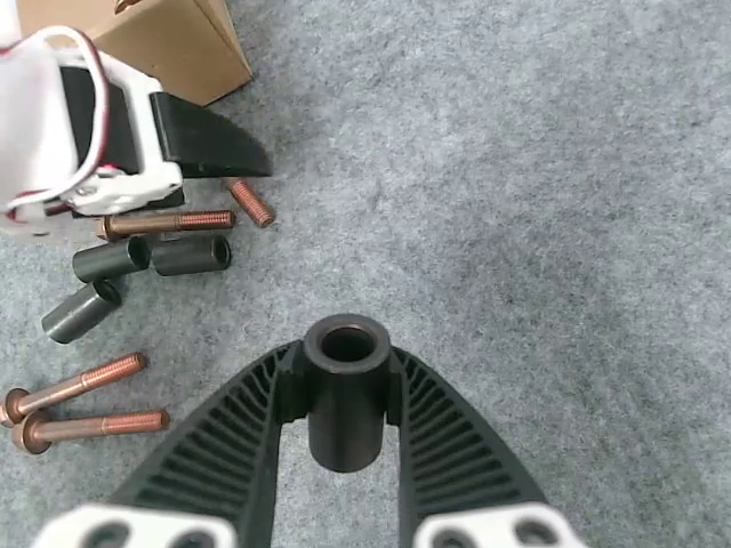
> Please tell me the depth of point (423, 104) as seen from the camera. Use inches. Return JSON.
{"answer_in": 10.3}
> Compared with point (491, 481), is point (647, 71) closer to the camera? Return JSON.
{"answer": false}
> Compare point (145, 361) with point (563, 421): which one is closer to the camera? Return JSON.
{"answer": "point (563, 421)"}
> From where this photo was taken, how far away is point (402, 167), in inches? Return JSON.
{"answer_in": 10.0}
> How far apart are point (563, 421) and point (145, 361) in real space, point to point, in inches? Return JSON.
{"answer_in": 7.7}
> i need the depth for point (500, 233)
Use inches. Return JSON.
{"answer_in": 9.2}
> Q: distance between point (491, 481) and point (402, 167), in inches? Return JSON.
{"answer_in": 7.5}
